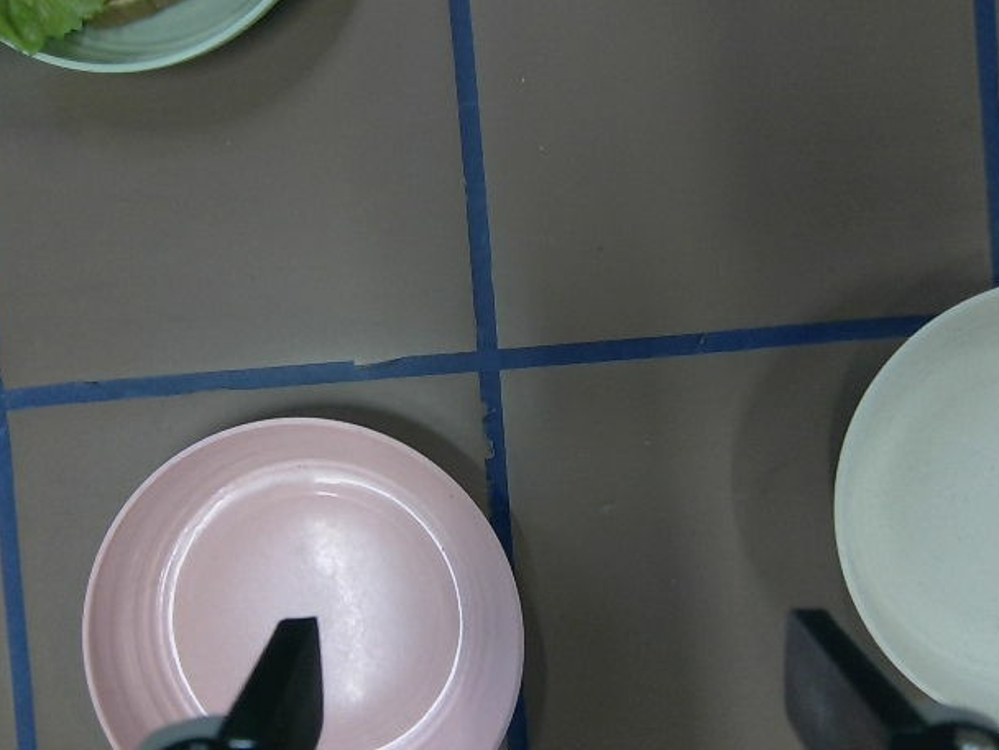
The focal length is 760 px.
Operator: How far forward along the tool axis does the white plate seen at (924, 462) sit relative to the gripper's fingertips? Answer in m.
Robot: Only counting the approach direction, the white plate seen at (924, 462) is forward of the fingertip plane by 0.190 meters.
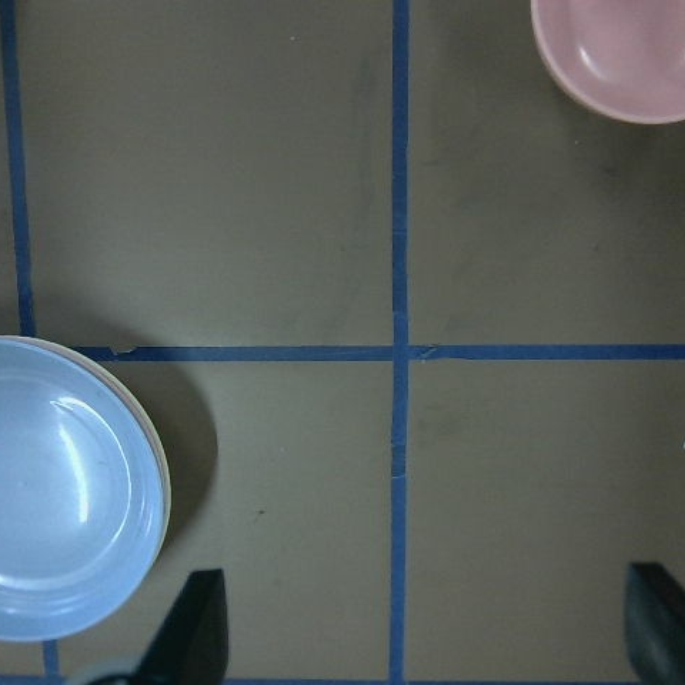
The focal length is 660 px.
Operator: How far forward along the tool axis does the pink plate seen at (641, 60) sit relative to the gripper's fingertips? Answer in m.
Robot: Only counting the approach direction, the pink plate seen at (641, 60) is forward of the fingertip plane by 0.268 meters.
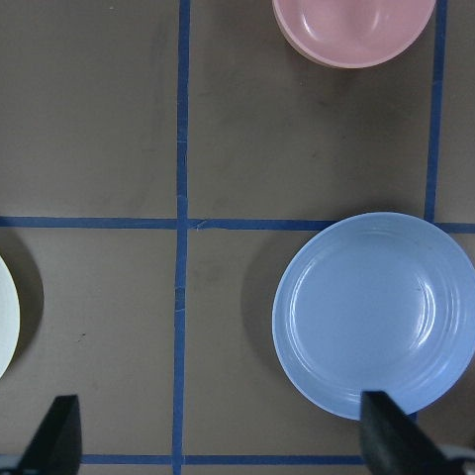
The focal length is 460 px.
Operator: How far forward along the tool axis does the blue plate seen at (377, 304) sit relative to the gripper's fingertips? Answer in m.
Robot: Only counting the approach direction, the blue plate seen at (377, 304) is forward of the fingertip plane by 0.290 meters.
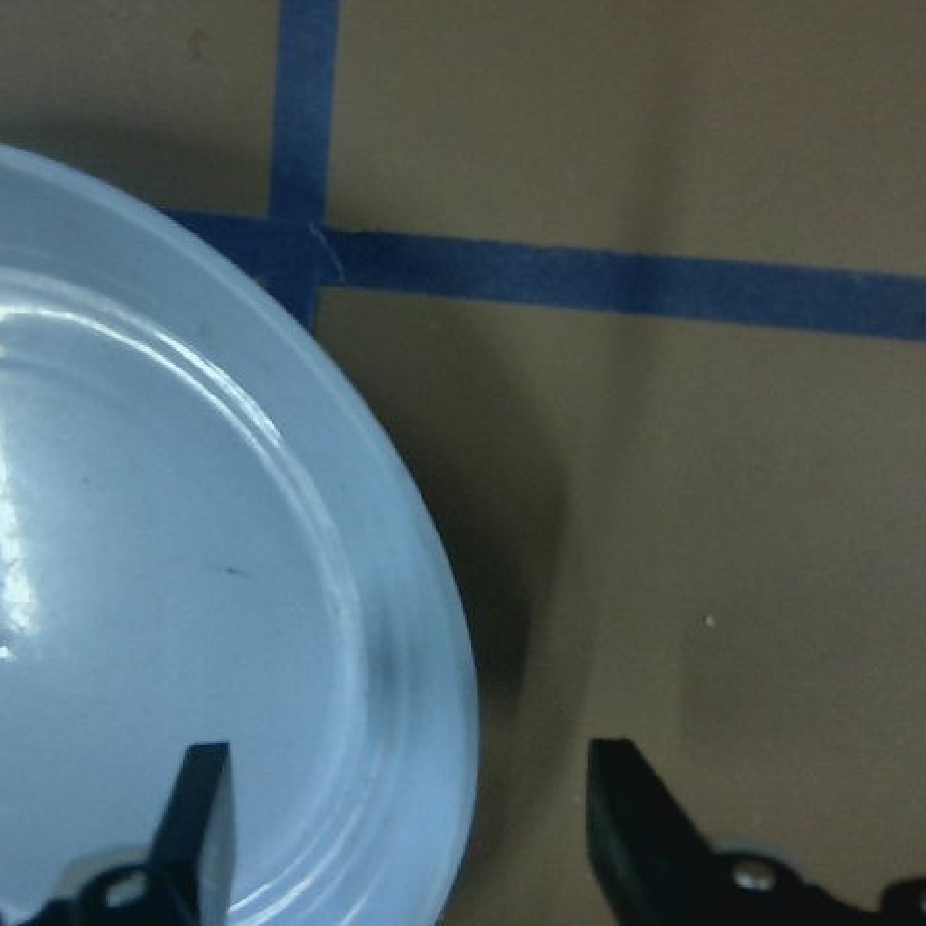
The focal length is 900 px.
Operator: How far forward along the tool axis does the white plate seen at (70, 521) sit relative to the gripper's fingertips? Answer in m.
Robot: Only counting the approach direction, the white plate seen at (70, 521) is forward of the fingertip plane by 0.019 meters.
